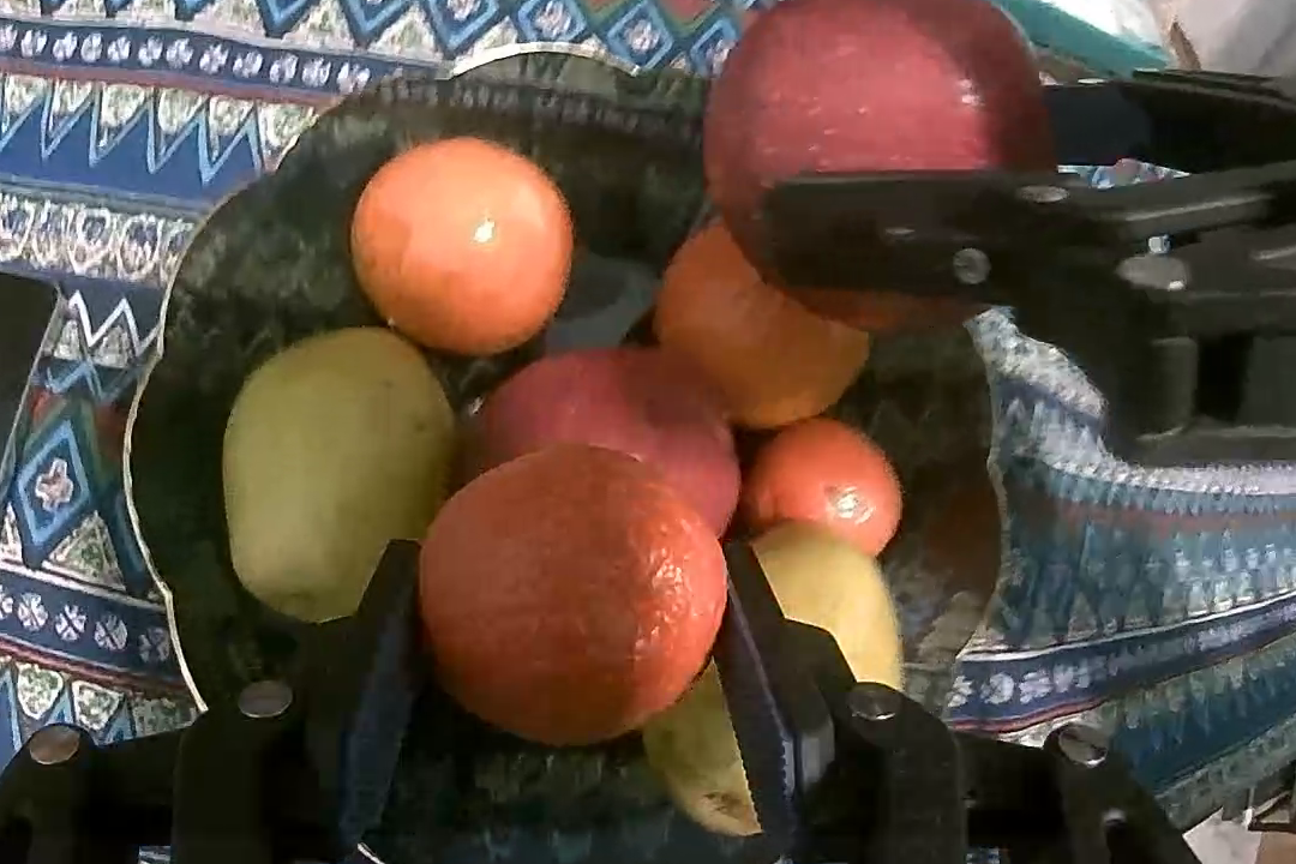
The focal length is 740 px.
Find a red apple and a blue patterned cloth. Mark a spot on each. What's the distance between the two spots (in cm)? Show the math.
Red apple: at (616, 413), depth ~ 16.8 cm
Blue patterned cloth: at (29, 41), depth ~ 21.7 cm
Offset across the image ~ 26.9 cm
Depth offset = 21.7 - 16.8 = 4.9 cm
Straight-line distance = sqrt(offset across the image**2 + depth offset**2) = sqrt(26.9**2 + 4.9**2) = 27.3 cm
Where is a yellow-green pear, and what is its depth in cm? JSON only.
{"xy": [329, 461], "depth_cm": 15.5}
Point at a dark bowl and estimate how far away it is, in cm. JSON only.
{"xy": [233, 233], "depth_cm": 18.9}
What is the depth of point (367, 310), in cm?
22.8
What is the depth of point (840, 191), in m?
0.10
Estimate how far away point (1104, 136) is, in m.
0.12
